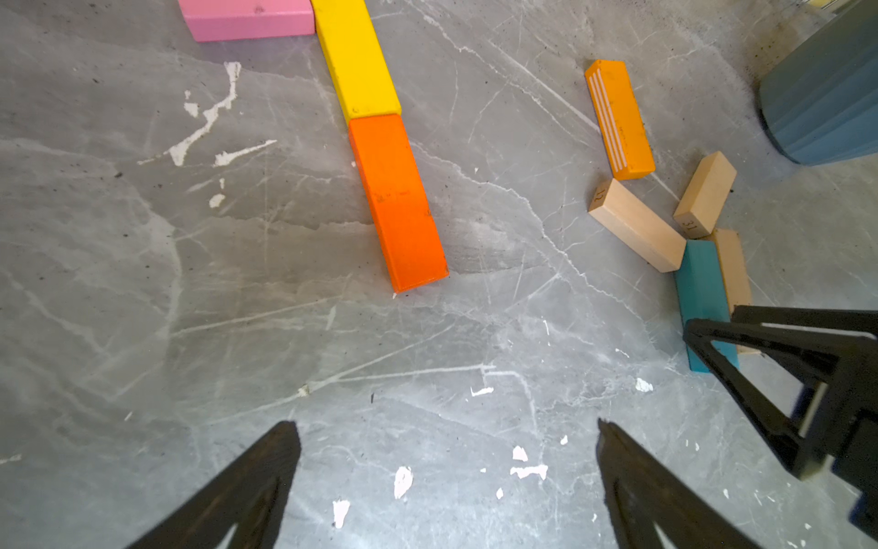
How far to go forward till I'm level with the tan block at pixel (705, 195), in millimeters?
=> The tan block at pixel (705, 195): 177 millimeters.
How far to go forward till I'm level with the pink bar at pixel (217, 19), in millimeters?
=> The pink bar at pixel (217, 19): 124 millimeters.
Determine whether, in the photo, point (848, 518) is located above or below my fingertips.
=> Point (848, 518) appears below the fingertips in the photo.
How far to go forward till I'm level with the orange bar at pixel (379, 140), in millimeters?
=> The orange bar at pixel (379, 140): 114 millimeters.
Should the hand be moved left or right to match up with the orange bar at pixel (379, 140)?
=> Confirmed: left.
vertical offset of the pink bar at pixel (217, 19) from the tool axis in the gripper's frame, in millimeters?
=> It's 121 millimeters up.
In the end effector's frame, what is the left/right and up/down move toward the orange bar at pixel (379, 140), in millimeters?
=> Move 33 millimeters left and 70 millimeters up.
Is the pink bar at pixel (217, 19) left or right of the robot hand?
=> Left, that's it.
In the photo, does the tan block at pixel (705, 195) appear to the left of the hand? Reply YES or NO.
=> NO
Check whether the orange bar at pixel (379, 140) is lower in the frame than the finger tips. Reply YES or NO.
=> NO.
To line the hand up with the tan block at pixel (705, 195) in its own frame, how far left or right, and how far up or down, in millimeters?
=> Move 209 millimeters right and 25 millimeters up.
